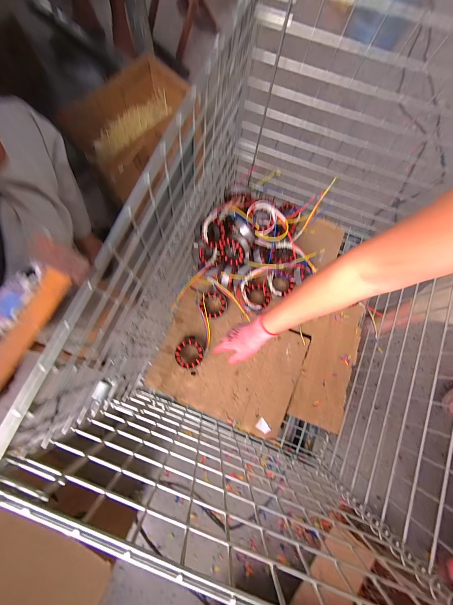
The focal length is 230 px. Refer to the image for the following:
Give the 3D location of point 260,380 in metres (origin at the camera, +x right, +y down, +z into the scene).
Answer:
(0.097, 0.248, 0.721)

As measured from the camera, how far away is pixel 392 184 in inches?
25.06

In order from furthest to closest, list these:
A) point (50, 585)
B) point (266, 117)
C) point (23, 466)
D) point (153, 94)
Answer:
1. point (153, 94)
2. point (266, 117)
3. point (50, 585)
4. point (23, 466)

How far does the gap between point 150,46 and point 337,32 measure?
0.64 metres

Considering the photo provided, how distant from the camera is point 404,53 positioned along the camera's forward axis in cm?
42.2

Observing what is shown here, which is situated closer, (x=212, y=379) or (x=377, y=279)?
(x=377, y=279)

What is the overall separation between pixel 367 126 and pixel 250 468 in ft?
3.23

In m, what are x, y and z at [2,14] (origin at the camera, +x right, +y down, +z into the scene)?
(-0.523, -0.660, 0.515)

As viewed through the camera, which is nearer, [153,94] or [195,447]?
[195,447]

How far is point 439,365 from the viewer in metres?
0.48

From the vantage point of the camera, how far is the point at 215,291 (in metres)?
0.74

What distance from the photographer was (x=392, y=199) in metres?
0.68

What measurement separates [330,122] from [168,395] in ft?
2.65

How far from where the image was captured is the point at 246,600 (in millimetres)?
196

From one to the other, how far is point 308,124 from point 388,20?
0.618 feet

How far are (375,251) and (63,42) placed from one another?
1.51 m

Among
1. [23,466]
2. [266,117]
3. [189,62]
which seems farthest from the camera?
[189,62]

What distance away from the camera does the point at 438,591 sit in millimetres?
336

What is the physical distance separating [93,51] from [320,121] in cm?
107.2

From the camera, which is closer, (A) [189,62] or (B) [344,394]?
(B) [344,394]

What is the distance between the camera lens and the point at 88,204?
812mm

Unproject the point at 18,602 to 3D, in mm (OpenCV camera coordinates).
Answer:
(-346, 498, 349)

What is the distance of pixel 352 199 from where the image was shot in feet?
2.38
